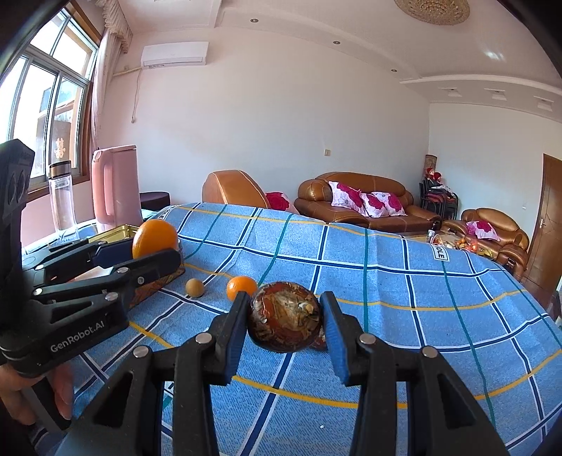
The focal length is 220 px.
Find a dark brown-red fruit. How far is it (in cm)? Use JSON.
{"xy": [283, 314], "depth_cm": 10.0}
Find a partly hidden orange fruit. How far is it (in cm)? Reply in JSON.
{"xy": [155, 236], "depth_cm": 13.5}
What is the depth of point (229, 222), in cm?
44.0
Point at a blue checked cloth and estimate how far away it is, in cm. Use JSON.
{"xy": [287, 404], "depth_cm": 14.1}
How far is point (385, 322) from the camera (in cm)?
23.3
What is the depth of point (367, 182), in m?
2.828
